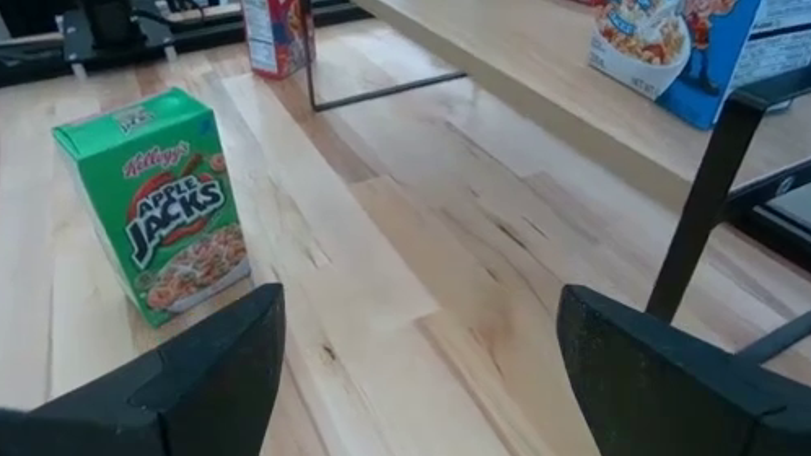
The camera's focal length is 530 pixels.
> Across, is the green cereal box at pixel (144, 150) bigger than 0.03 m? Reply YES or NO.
YES
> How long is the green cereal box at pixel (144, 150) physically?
approximately 0.125 m
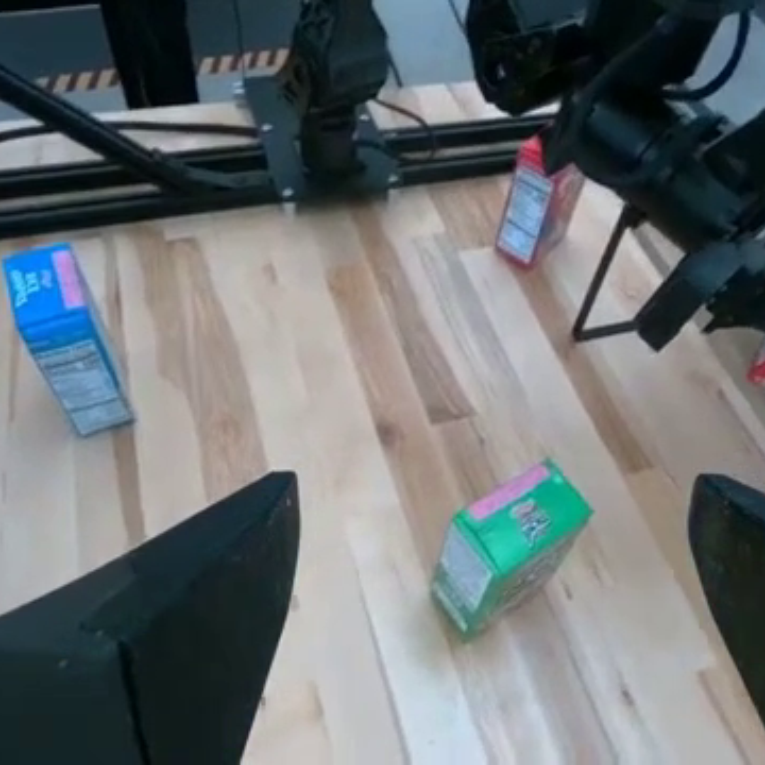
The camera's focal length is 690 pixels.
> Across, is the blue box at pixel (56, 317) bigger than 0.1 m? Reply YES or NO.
NO
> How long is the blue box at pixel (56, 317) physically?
approximately 0.133 m
